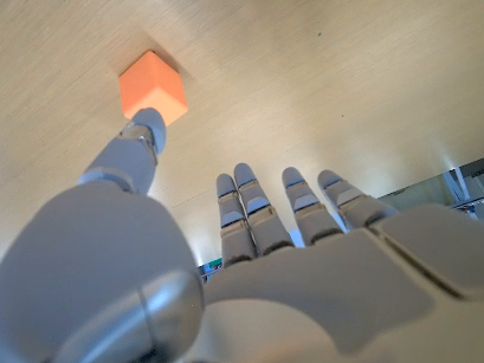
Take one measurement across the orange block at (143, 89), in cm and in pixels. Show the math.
True size ≈ 5.4 cm
Edge pixels: (119, 93), (182, 84)
Apparent size = sqrt((182 - 119)^2 + (93 - 84)^2) = 64 px
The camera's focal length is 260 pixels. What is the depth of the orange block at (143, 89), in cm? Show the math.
Distance = focal length * true size / apparent size = 260 * 5.4 / 64 = 21.9 cm
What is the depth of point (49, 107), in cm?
24.9
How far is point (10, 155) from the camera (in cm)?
29.4
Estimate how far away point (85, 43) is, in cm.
20.4
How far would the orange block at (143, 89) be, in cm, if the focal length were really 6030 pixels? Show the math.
Distance = focal length * true size / apparent size = 6030 * 5.4 / 64 = 508.8 cm
